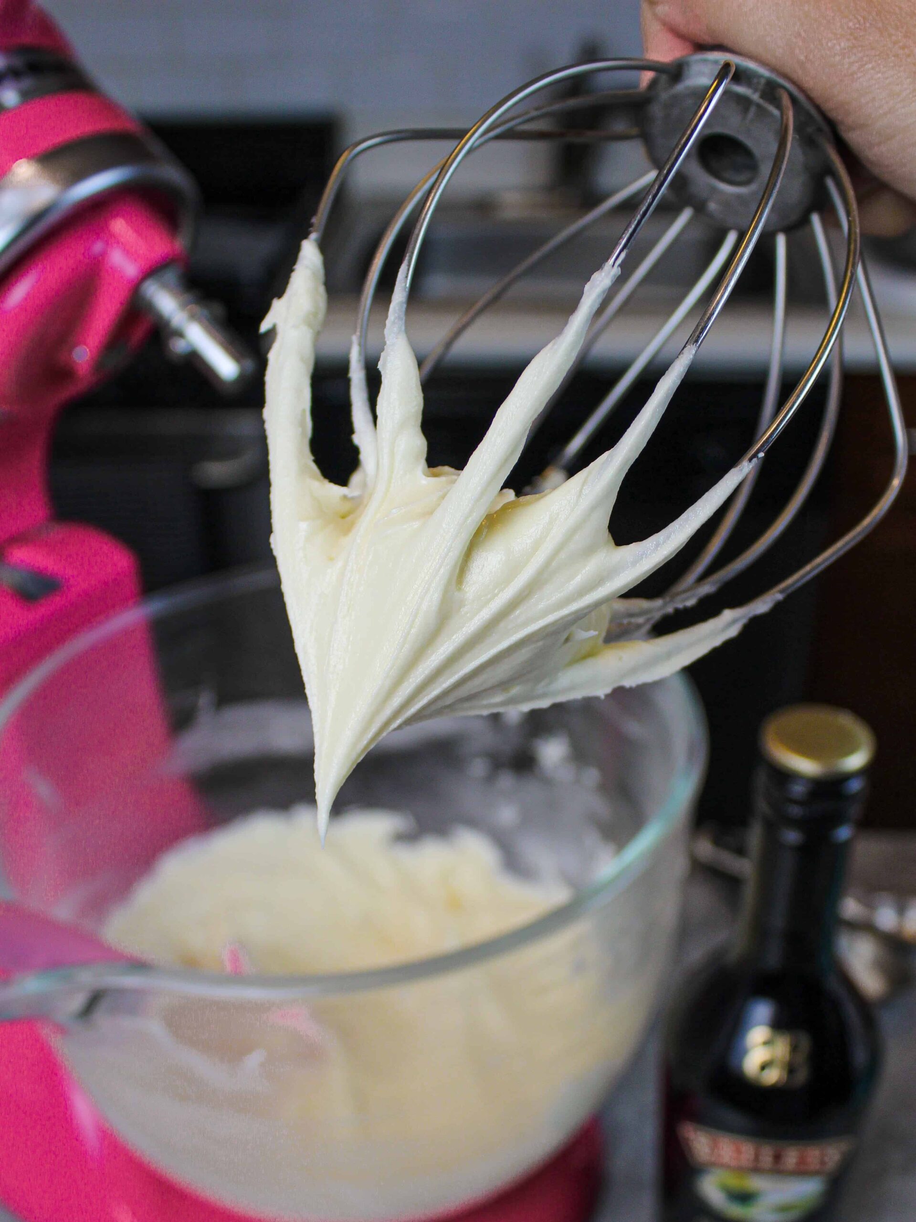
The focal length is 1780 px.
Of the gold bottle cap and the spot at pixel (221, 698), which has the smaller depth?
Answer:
Going with the gold bottle cap.
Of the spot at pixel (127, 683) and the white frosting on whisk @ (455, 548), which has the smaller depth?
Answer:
Going with the white frosting on whisk @ (455, 548).
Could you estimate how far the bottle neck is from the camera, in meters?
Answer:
It's about 0.506 metres away.
